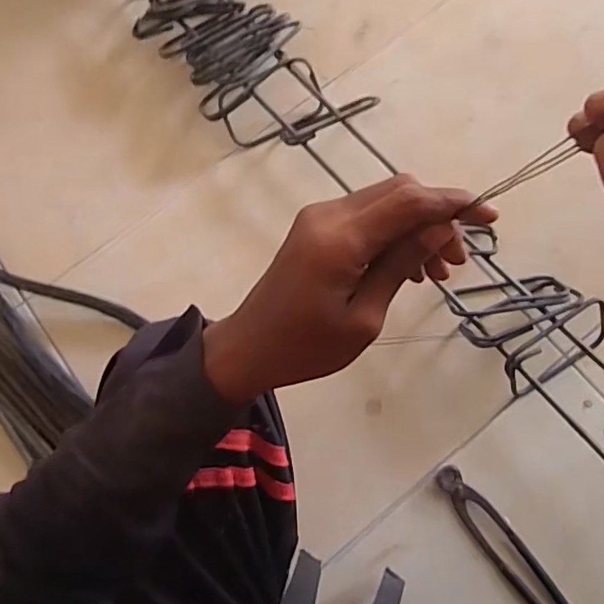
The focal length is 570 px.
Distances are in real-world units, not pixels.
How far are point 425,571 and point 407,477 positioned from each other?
100mm

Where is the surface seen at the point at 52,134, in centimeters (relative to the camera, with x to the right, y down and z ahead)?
(-37.1, -25.1, 85.7)

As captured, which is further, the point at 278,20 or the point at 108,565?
the point at 278,20

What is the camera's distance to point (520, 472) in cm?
68.1

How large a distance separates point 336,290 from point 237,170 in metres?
0.613

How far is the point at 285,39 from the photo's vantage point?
0.799m

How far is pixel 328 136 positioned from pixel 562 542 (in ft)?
1.961

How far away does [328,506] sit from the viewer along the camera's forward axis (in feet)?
2.254

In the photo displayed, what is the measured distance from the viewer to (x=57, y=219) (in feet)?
2.676

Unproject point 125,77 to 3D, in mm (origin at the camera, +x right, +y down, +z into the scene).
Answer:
(-264, -337, 851)

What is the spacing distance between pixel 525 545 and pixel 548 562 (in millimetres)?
37

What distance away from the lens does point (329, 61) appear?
0.816 metres

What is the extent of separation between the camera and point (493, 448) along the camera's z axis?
2.272 ft

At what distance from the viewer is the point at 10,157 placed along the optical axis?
849mm

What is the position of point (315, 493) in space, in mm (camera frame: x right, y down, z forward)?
(17, 230, 695)

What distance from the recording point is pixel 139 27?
2.761 ft

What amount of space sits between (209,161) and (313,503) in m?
0.488

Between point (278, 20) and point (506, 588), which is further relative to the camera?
point (278, 20)

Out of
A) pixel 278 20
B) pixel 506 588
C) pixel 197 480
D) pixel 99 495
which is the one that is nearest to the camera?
pixel 99 495

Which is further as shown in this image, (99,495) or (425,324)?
(425,324)

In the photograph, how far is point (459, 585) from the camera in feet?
2.083

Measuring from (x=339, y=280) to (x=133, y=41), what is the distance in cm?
76.6

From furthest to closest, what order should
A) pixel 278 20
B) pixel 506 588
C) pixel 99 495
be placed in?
pixel 278 20, pixel 506 588, pixel 99 495
